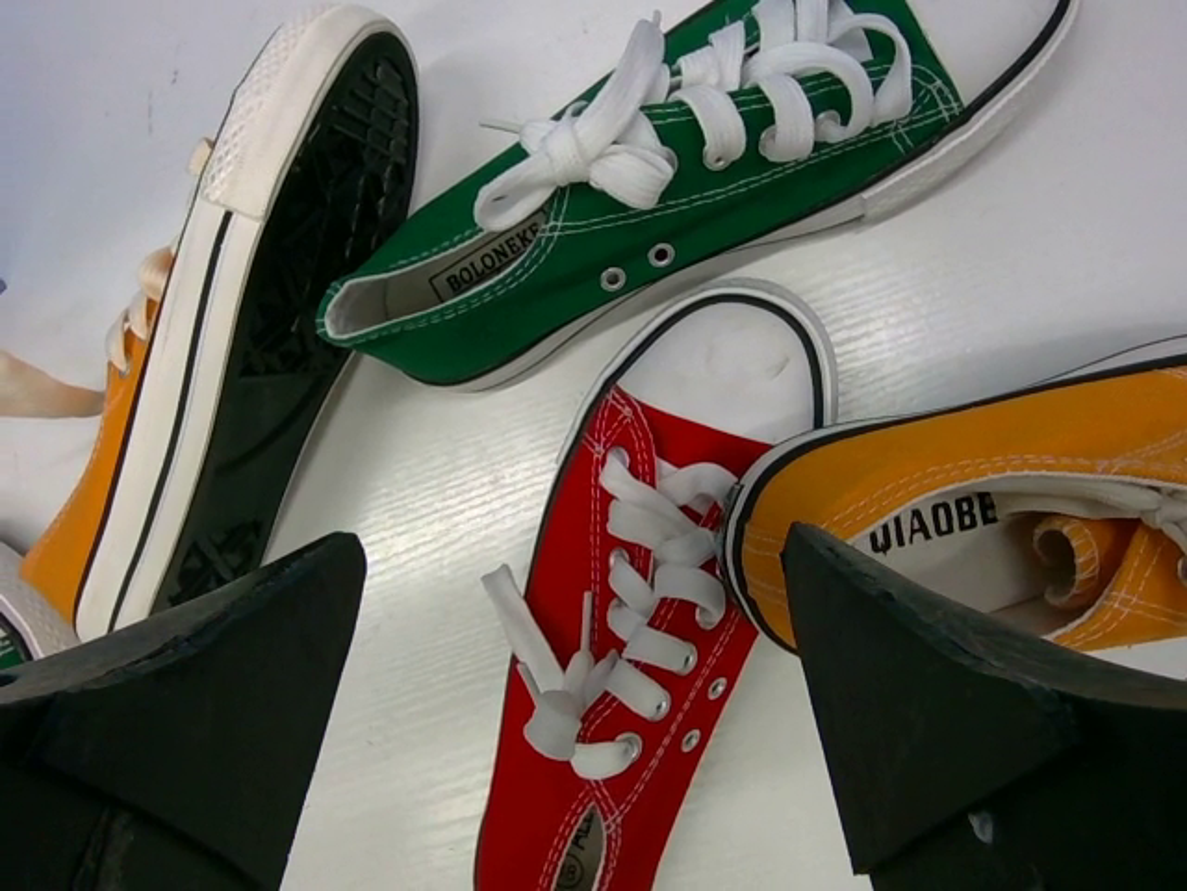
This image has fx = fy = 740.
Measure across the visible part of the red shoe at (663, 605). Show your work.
Physical span ~ 7.7 cm
Opposite edges: (537, 552), (752, 643)
Span in pixels = sqrt((752 - 537)**2 + (643 - 552)**2) = 233 px
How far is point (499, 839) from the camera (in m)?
0.242
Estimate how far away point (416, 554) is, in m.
0.292
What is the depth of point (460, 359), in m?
0.246
